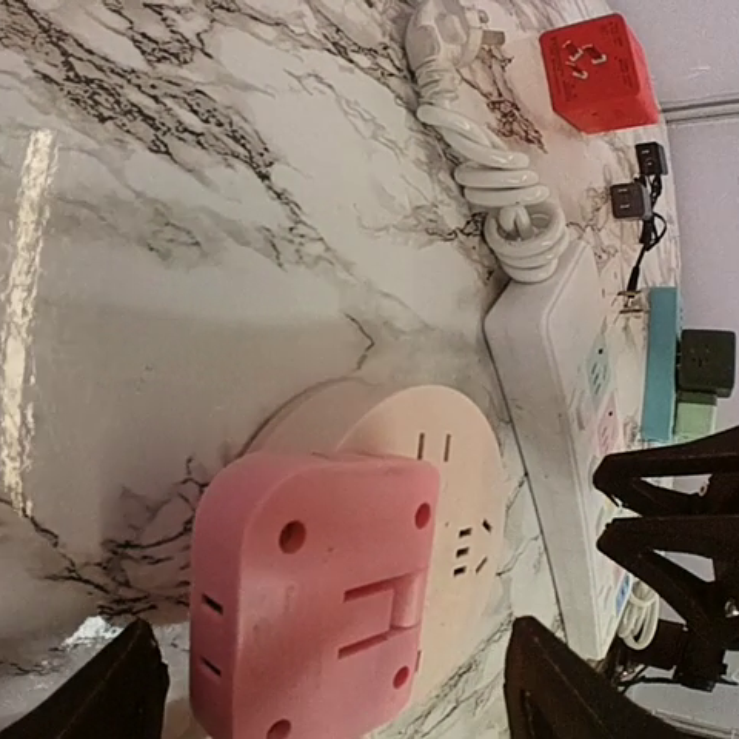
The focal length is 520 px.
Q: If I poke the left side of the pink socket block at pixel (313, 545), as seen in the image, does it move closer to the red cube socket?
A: Yes.
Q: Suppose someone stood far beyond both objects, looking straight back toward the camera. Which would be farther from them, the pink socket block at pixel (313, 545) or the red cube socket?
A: The pink socket block.
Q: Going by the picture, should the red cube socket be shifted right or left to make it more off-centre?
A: Right.
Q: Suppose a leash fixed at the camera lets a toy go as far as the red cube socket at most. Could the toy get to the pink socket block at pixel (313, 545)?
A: Yes.
